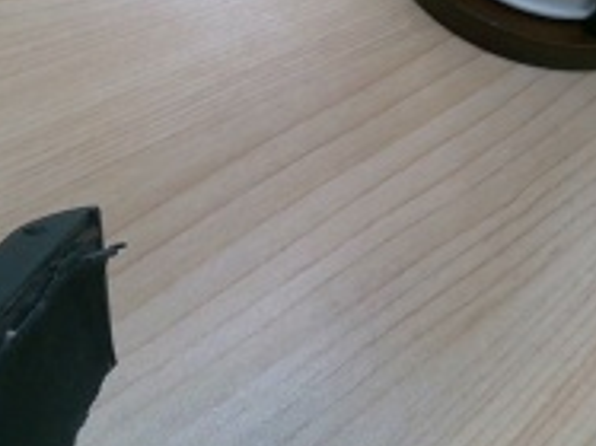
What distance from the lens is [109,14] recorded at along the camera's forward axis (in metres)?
0.22

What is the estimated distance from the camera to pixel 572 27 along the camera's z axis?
0.723ft

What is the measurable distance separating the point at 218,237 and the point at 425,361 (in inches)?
2.38

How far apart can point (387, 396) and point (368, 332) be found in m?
0.02

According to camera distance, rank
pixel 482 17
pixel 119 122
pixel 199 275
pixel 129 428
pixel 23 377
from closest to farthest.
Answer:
pixel 23 377 → pixel 129 428 → pixel 199 275 → pixel 119 122 → pixel 482 17

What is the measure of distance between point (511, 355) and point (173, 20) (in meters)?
0.14

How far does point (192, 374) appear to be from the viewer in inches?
6.29

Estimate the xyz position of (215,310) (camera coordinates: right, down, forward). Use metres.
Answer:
(-0.020, 0.021, 0.169)

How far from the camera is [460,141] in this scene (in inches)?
8.05

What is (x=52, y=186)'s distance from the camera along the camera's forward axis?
0.605ft

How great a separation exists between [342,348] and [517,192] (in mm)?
71

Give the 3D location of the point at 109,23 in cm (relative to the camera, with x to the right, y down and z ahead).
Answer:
(-6.0, -6.4, 22.0)

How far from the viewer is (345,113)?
207 millimetres

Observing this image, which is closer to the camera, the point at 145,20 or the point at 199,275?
the point at 199,275

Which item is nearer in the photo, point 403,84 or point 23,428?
point 23,428

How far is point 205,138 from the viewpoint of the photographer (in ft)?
0.65

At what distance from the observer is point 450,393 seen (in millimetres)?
162

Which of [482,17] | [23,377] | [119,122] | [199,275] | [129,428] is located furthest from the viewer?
[482,17]

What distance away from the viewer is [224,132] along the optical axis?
0.20m

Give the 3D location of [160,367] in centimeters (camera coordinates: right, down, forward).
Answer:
(-3.2, 3.3, 16.0)

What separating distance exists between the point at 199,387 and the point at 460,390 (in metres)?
0.06

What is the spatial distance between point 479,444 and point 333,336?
0.134 ft

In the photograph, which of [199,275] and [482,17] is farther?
[482,17]
